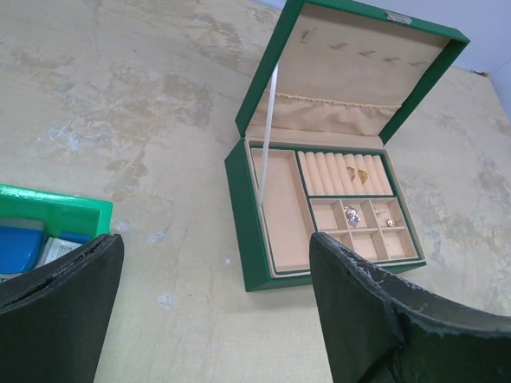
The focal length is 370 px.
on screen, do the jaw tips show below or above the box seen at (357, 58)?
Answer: In the camera image, the jaw tips are below the box seen at (357, 58).
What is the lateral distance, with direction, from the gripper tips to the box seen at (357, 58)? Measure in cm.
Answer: 14.7 cm to the right, roughly.
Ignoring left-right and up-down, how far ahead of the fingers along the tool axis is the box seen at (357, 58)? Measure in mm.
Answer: 301 mm more.
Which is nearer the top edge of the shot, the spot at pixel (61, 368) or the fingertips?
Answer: The fingertips are nearer the top of the shot than the spot at pixel (61, 368).
